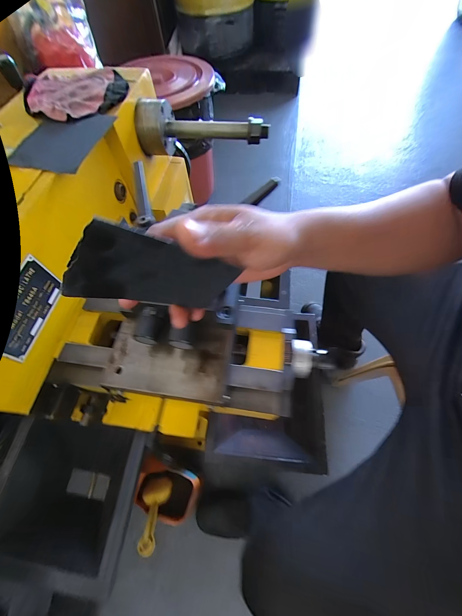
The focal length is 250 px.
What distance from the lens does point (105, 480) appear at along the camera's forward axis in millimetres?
592

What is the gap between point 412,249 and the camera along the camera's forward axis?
28.0 centimetres

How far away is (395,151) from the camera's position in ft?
4.968

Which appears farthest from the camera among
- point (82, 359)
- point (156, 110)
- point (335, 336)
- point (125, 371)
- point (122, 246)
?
point (335, 336)

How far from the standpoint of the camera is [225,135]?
0.480 meters

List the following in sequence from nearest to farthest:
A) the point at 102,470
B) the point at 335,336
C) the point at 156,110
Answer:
the point at 156,110, the point at 102,470, the point at 335,336

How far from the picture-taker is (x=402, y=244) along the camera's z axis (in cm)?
27.7

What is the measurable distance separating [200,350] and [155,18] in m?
2.666

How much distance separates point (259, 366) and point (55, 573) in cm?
53.5

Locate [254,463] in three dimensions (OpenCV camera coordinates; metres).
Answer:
(0.066, 0.449, 0.714)

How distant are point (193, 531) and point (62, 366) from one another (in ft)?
2.456

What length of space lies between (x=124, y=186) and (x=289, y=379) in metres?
0.468

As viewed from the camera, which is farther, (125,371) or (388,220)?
(125,371)

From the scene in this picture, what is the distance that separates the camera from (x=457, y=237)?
0.276 m

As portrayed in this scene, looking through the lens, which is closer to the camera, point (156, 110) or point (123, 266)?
point (123, 266)

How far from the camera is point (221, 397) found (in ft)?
0.955

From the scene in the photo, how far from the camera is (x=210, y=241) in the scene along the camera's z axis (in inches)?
6.33

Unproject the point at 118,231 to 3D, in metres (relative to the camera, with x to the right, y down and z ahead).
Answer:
(-0.066, -0.045, 0.145)

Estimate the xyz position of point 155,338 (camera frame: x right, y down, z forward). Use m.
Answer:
(-0.092, 0.038, 0.303)

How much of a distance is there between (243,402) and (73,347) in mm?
247

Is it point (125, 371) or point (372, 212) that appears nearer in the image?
point (372, 212)

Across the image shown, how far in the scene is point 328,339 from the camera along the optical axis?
837 mm

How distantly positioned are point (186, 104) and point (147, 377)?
1185mm
